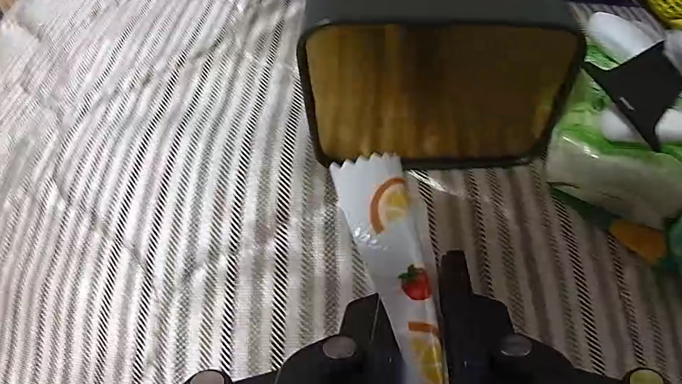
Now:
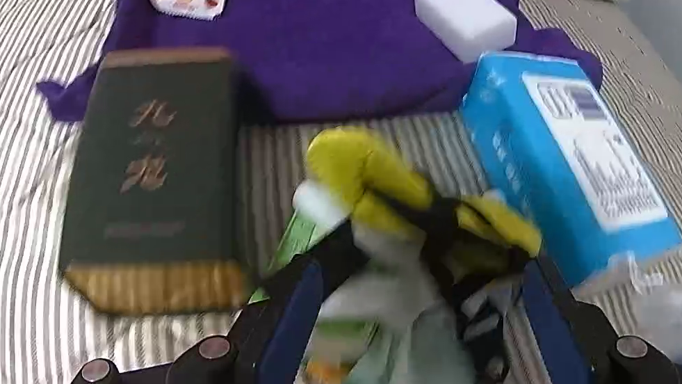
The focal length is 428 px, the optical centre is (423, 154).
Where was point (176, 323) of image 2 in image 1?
[433, 174]
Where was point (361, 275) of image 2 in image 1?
[681, 100]
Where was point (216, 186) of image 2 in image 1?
out of view
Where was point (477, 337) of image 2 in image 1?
out of view
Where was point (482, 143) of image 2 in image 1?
out of view
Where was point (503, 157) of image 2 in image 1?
out of view
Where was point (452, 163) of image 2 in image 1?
out of view
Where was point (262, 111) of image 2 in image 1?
out of view
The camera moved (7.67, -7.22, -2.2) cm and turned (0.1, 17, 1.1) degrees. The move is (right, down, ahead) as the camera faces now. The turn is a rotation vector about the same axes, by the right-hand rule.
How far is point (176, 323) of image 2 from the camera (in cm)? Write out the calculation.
In image 1: (433, 174)
Lens distortion: too large to triangulate
Depth ≈ 16.7 cm
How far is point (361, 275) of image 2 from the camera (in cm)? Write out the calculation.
In image 1: (681, 100)
Lens distortion: too large to triangulate
Depth ≈ 17.7 cm
